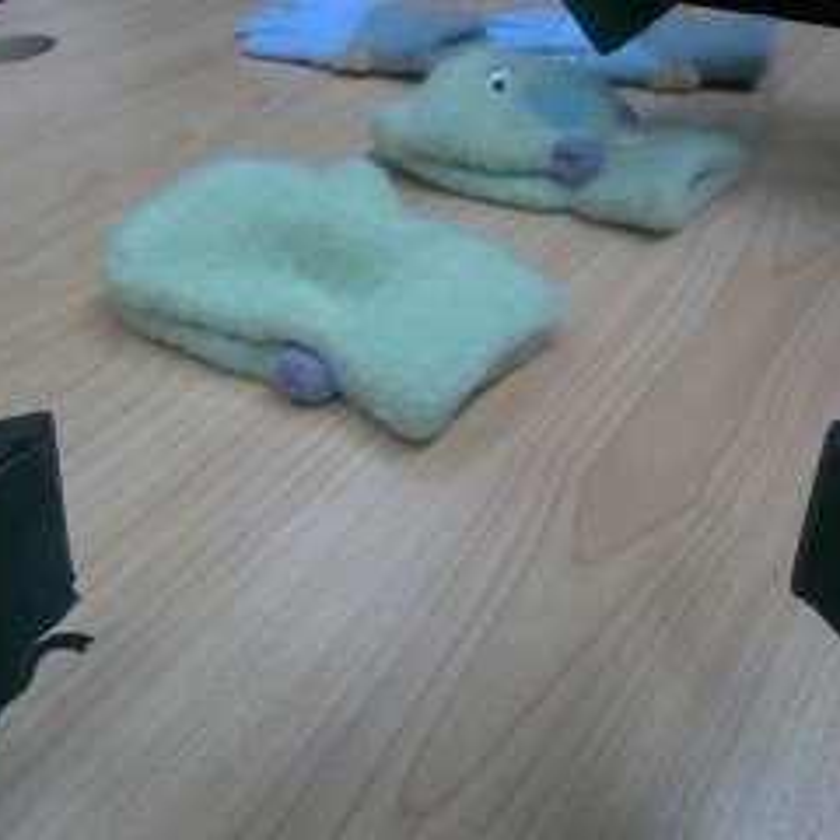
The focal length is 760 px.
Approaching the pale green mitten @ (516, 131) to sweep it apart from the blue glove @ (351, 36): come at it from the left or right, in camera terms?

Left

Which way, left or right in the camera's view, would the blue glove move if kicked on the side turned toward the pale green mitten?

Left

